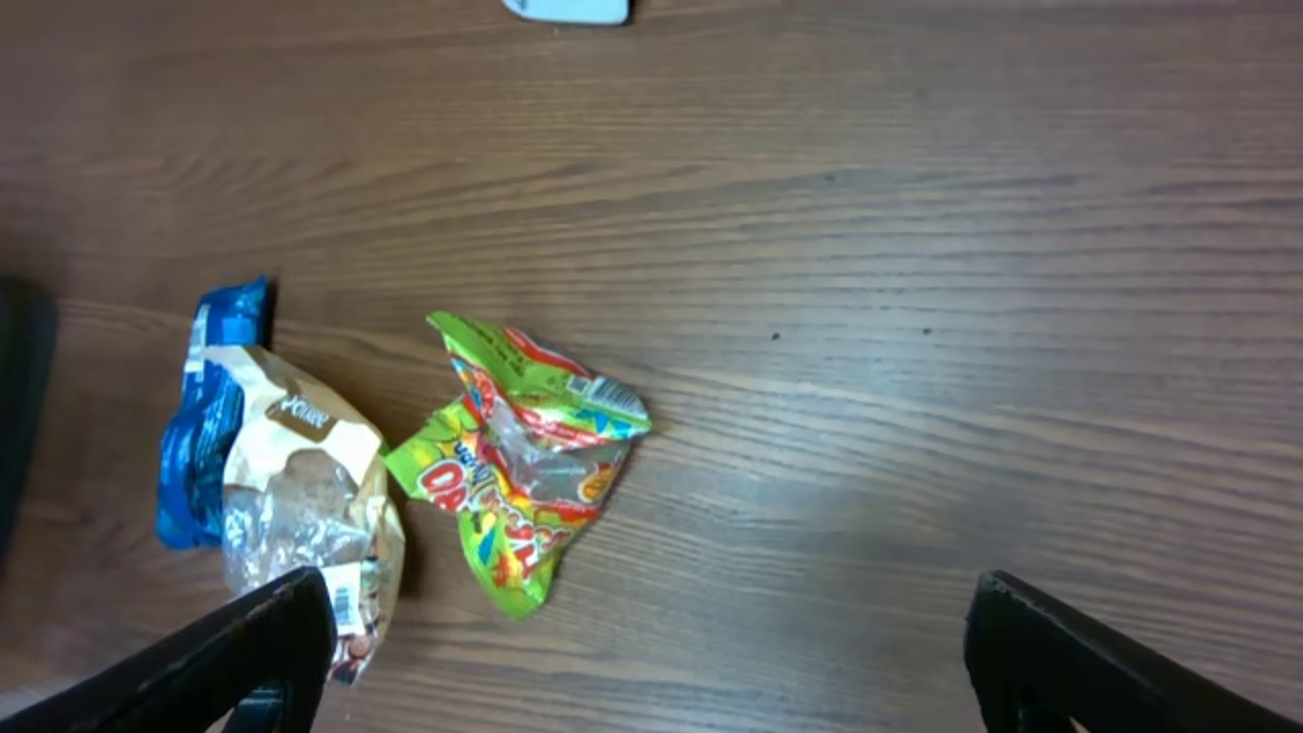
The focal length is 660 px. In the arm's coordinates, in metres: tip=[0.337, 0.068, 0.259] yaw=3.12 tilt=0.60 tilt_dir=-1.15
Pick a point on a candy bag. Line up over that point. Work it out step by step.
Candy bag: at (518, 459)
Where the gripper would land: (788, 483)
Error right in the image ≈ -0.134 m
Error up in the image ≈ 0.012 m
Image right, in the arm's axes = (cos(yaw), sin(yaw)) = (cos(3.12), sin(3.12)) = (-1.000, 0.022)
Image up, in the arm's axes = (-sin(yaw), cos(yaw)) = (-0.022, -1.000)
Move = error right × image right + error up × image up = -0.134 × (-1.000, 0.022) + 0.012 × (-0.022, -1.000) = (0.134, -0.015) m
Goal = tip + move = (0.337, 0.068) + (0.134, -0.015) = (0.471, 0.053) m
Length of the move = √(0.134² + (-0.015)²) = 0.135 m
Lined up before the move (within 0.02 m)? 0.135 ≥ 0.02, so no
